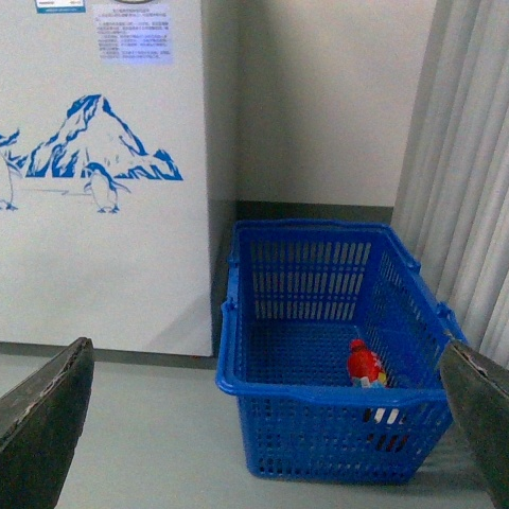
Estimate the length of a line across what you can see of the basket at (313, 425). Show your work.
Physical size ~ 47.0 cm
Edge pixels: (329, 482), (353, 223)
Size in the image = sqrt((353 - 329)**2 + (482 - 223)**2) = 260 px
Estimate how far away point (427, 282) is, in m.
0.904
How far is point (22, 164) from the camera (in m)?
0.635
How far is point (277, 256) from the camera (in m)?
0.886
